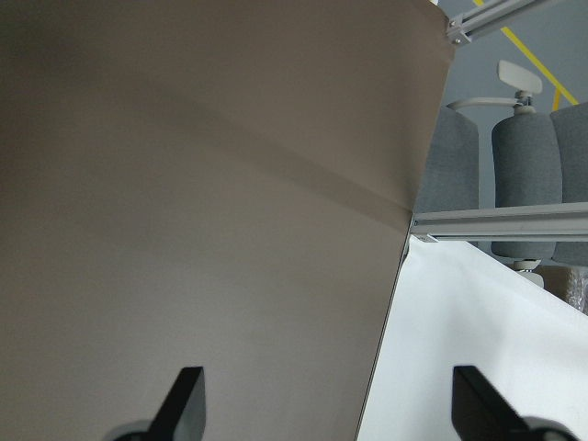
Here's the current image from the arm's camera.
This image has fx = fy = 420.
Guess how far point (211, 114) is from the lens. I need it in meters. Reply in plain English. Point (211, 114) has a depth from the camera of 0.481 m.
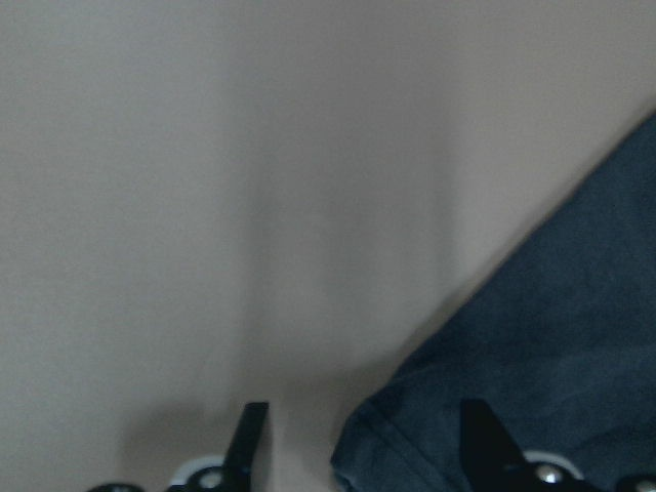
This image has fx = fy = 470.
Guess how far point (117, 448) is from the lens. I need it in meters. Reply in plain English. Point (117, 448) has a depth from the camera of 0.162 m.
